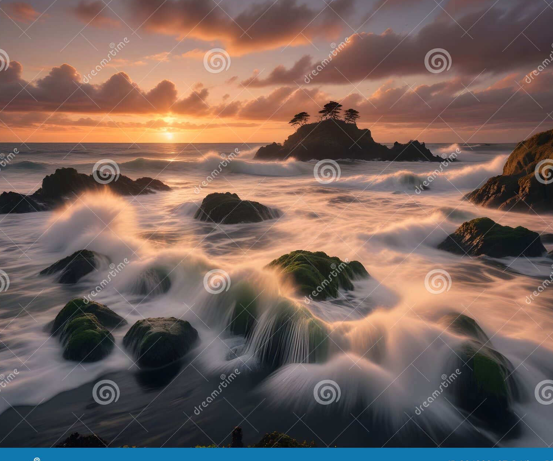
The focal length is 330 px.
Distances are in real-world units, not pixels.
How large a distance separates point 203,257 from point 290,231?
723 cm

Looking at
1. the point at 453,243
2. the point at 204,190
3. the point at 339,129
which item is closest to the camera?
the point at 453,243

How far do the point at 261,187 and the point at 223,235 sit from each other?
2264 centimetres

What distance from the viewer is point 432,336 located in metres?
7.20

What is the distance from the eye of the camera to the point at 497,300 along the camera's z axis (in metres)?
10.4

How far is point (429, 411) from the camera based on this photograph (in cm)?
595

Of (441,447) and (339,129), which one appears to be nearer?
(441,447)

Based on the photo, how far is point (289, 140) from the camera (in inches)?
2945

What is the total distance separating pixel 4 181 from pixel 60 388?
46.6 meters

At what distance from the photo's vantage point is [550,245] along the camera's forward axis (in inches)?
585

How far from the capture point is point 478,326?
7.44m

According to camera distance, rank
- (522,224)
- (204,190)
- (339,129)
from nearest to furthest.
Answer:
1. (522,224)
2. (204,190)
3. (339,129)

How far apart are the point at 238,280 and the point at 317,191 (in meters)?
25.3

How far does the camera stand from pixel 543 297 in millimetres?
10576

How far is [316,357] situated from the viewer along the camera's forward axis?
6.88 meters

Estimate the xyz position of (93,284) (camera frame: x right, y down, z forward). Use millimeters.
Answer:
(-6405, 1906, 11343)

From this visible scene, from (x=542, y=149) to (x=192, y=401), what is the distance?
25.9 m

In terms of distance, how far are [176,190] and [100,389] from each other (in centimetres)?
2975

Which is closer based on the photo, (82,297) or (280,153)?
(82,297)

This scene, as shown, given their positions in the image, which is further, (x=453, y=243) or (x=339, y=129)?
(x=339, y=129)

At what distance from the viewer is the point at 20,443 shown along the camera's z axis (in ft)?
17.5

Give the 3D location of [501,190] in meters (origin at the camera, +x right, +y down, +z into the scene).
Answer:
(13.95, -2.47, 20.57)

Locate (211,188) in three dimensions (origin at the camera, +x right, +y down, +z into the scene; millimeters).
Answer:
(-7731, -4956, 38978)
